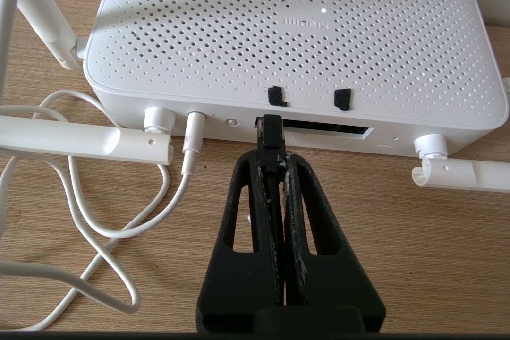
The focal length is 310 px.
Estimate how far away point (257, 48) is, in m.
0.14
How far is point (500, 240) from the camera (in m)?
0.16
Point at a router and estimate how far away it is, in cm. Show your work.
Location: (297, 56)
Opposite edges: (86, 78), (501, 78)
Size in the image = 501 - 86 = 415 px
Physical size ≈ 19.6 cm
Distance from the camera = focal length * physical size / size in the image = 310 * 19.6 / 415 = 14.6 cm
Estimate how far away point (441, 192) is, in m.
0.16
